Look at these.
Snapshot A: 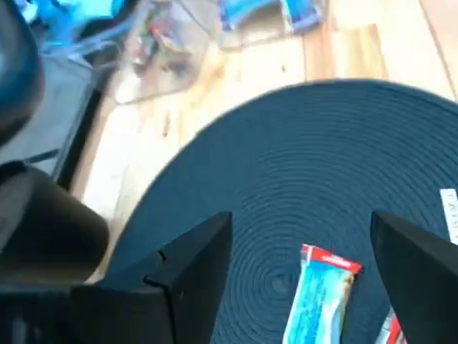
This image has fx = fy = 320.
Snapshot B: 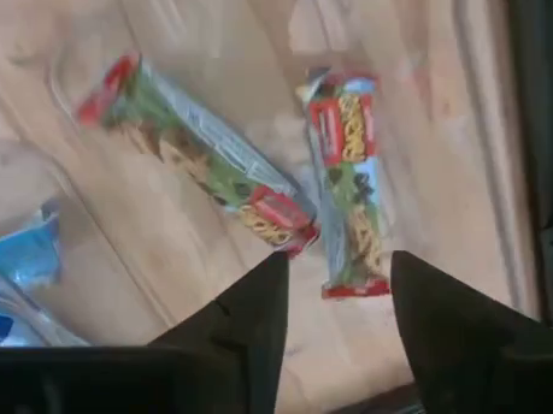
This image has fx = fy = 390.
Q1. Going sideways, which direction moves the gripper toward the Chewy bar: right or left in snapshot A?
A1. Right.

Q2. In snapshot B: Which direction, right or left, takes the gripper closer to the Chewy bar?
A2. Left.

